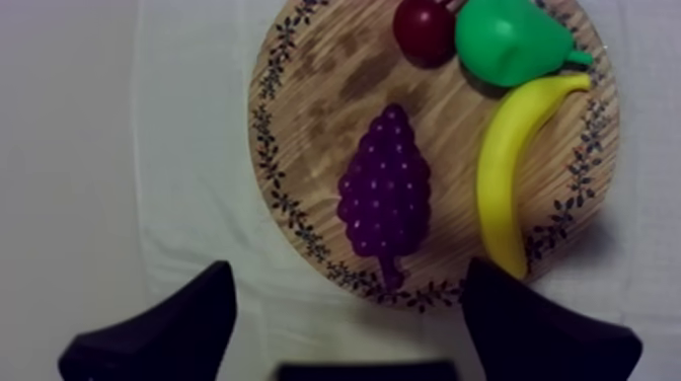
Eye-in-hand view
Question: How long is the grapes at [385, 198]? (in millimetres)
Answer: 136 millimetres

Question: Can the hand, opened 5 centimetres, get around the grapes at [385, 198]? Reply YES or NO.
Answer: NO

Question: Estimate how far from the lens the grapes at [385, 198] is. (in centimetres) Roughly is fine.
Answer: 28 centimetres

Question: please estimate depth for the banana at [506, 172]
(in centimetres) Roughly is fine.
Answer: 25 centimetres

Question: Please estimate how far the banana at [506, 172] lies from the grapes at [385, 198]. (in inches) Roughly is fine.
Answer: 3 inches

